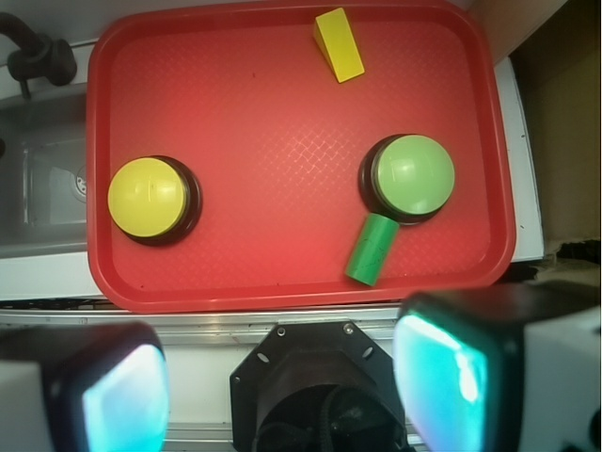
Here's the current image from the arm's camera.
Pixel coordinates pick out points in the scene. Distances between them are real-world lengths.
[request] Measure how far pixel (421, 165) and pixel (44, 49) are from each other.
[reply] ~0.382 meters
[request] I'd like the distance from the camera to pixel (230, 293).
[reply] ~0.292 meters
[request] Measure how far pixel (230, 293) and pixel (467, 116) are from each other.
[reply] ~0.300 meters
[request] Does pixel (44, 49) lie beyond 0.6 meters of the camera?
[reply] No
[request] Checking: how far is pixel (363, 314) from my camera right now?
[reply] ~0.287 meters
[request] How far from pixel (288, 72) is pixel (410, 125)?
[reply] ~0.136 meters
